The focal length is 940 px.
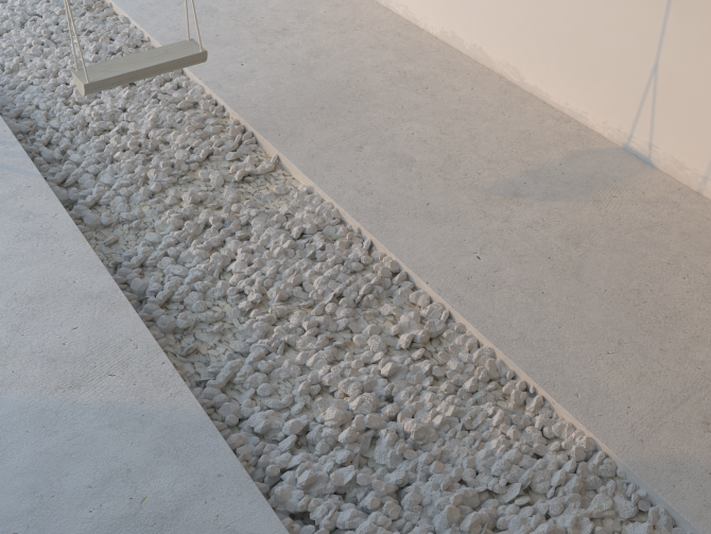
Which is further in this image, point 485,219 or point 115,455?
point 485,219

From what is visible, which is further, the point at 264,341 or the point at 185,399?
the point at 264,341

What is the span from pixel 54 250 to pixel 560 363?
162cm

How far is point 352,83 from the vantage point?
157 inches

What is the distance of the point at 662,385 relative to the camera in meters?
2.55

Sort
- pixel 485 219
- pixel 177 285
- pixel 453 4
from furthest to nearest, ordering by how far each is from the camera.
pixel 453 4 > pixel 485 219 > pixel 177 285

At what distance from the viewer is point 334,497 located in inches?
90.3

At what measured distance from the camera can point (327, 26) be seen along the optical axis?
14.7ft

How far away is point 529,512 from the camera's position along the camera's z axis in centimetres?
225

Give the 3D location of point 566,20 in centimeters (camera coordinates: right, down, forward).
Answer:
(79, -92, 358)

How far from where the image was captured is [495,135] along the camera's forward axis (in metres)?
3.63

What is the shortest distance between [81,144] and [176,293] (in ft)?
3.48

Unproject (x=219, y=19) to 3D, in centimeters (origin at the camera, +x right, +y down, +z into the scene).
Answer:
(-66, -118, 455)

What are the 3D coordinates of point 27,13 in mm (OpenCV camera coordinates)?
(-1642, -1265, 4713)

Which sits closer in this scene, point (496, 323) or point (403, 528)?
point (403, 528)

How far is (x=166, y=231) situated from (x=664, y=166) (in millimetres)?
1775

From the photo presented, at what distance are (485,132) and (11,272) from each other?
1.83 meters

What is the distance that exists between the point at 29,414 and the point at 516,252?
5.15ft

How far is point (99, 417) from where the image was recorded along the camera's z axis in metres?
2.40

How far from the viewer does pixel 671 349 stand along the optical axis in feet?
8.74

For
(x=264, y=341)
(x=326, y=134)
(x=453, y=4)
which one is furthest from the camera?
(x=453, y=4)

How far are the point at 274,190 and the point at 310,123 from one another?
0.44 metres

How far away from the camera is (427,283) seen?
115 inches
